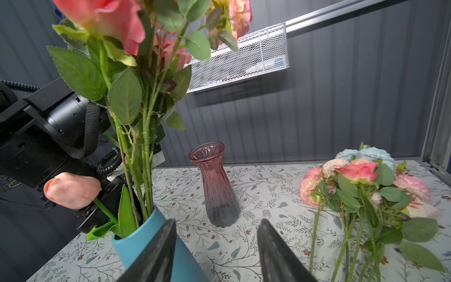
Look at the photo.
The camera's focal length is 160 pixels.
If we want the pink vase and the pink rose seen at (110, 18) less likely to touch, which way should the pink rose seen at (110, 18) be nudged sideways in the picture, right or left?
(A) left
(B) right
(A) left
If a vertical line through the gripper splits the frame and I delete the piece lacking the pink rose seen at (110, 18), is it the right or left piece that gets deleted?
(A) right
(B) left
(A) right
Would a line sliding down from the top of the photo reach the pink rose seen at (110, 18) before the pink vase?
(A) yes
(B) no
(A) yes
When painting this scene from back to front, would the pink vase be painted after the pink rose seen at (110, 18)?
(A) yes
(B) no
(B) no
